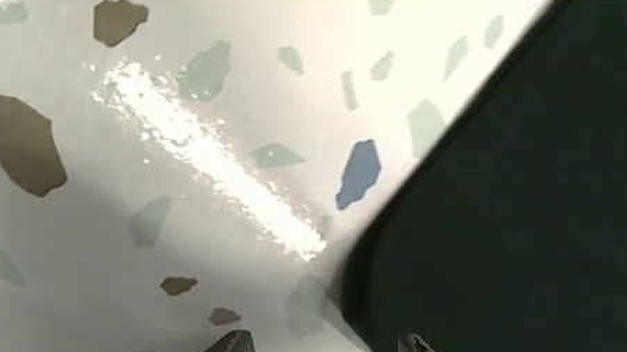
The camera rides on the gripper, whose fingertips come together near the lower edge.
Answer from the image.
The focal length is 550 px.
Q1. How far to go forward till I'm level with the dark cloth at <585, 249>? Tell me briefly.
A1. I'd say 7.6 centimeters.

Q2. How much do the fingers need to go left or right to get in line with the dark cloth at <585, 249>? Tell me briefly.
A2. Probably 10.8 centimeters right.

